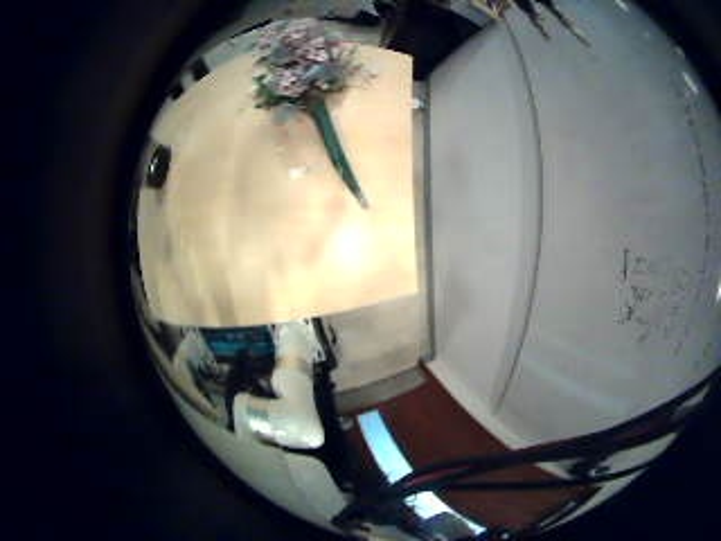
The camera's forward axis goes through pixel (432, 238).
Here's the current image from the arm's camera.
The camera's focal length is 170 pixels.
1. For pixel x=501, y=260 and pixel x=339, y=201, which is farther from the camera?
1. pixel x=501, y=260 2. pixel x=339, y=201
1.
2. Where along the depth axis is pixel x=305, y=165, counting from the camera?
1. 508 mm 2. 298 mm 3. 175 mm
2.
3. Who is nearer to the camera, pixel x=359, y=179 or pixel x=496, y=190?
1. pixel x=359, y=179 2. pixel x=496, y=190
1.
4. how far away is pixel x=359, y=179 from pixel x=327, y=323
1. 1057 mm 2. 698 mm
1.
5. What's the camera depth reading for pixel x=327, y=323?
1. 1712 mm 2. 944 mm
2.
6. How far back from the lens is pixel x=528, y=170?
1. 984 mm 2. 596 mm
2.
